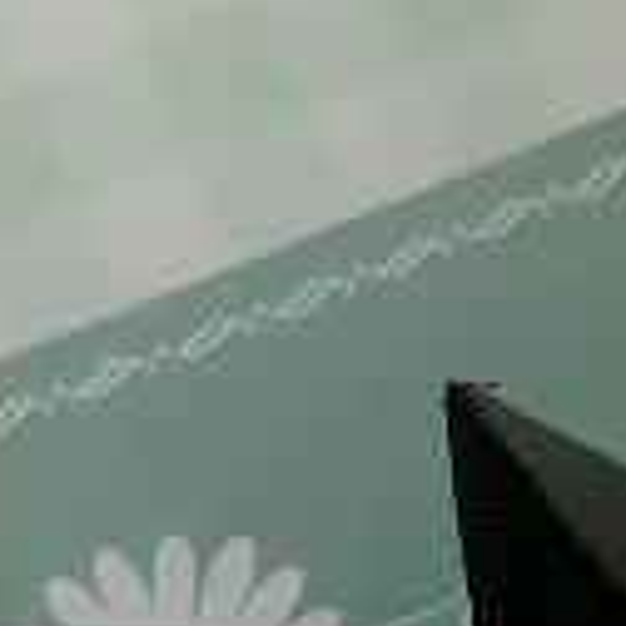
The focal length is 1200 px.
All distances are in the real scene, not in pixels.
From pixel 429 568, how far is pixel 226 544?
0.218 ft

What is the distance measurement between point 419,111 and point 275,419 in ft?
0.353

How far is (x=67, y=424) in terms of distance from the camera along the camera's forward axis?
37.0 centimetres

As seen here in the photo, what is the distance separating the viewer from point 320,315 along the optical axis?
379 mm

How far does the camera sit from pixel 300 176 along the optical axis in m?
0.373

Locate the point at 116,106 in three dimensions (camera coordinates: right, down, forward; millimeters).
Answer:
(-60, -63, 362)

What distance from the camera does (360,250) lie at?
1.243ft

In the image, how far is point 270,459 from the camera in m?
0.382

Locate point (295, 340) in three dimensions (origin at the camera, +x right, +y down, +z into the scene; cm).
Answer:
(-0.6, 0.9, 37.9)

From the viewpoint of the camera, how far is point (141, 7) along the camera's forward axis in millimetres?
360

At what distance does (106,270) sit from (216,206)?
39mm

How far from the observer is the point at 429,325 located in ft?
1.263

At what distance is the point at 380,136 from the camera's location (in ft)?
1.233

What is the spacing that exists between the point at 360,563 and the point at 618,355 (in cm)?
10.7

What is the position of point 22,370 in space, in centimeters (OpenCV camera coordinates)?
(-9.0, 1.8, 36.6)

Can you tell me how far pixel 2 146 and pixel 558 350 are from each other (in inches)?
7.39

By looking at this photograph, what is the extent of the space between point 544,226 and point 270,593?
146mm

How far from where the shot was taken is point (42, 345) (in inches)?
14.42
